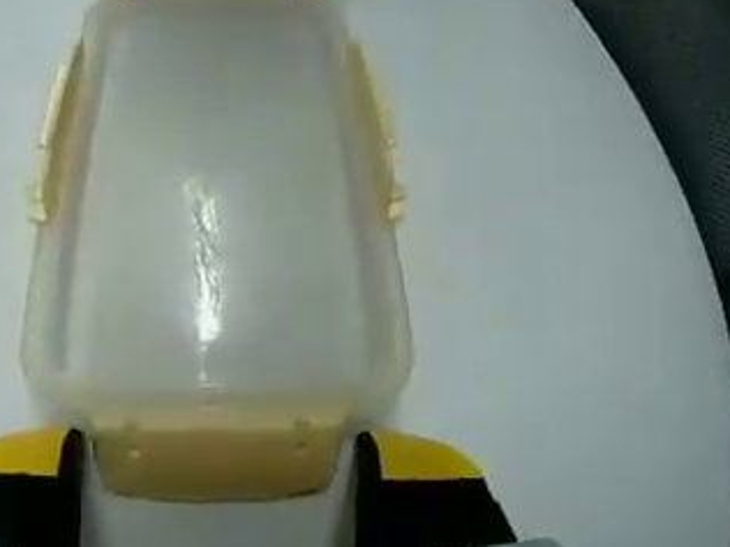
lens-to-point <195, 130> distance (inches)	6.3
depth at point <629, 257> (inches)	7.6
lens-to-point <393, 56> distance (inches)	7.9
